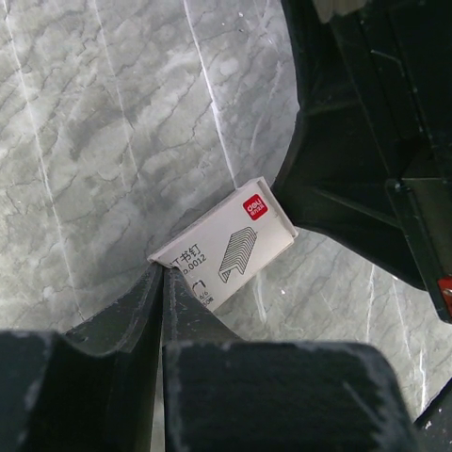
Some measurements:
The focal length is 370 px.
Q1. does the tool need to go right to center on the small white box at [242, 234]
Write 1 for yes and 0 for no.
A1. 1

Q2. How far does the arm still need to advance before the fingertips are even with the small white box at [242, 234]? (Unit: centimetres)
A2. 1.0 centimeters

